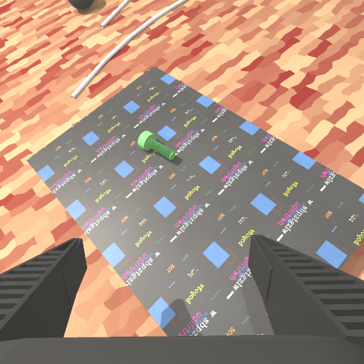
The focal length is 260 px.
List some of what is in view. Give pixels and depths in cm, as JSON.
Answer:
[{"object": "bolt", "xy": [151, 143], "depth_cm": 20.9}, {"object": "book", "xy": [197, 203], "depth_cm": 19.2}]

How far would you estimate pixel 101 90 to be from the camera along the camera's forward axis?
29.8 centimetres

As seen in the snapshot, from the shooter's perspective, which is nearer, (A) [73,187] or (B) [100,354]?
(B) [100,354]

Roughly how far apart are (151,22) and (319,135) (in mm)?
270

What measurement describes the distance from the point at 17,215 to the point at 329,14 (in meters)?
0.417

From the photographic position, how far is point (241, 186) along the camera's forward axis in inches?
7.71

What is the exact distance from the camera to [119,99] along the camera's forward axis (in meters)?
0.253

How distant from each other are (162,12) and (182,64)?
11.3cm

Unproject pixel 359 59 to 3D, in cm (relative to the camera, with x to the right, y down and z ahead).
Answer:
(18.5, -12.9, 28.4)

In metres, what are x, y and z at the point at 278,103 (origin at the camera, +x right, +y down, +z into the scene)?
(0.096, -0.079, 0.265)

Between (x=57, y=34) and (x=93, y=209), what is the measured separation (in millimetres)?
316

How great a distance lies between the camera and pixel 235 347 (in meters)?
0.045

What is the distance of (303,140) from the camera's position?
240 millimetres

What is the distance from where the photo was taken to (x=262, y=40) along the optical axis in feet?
1.034

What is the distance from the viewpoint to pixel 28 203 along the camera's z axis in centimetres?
23.0

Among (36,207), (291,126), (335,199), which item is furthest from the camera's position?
(291,126)

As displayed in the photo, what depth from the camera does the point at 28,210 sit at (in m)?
0.227

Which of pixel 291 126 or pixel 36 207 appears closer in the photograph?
pixel 36 207
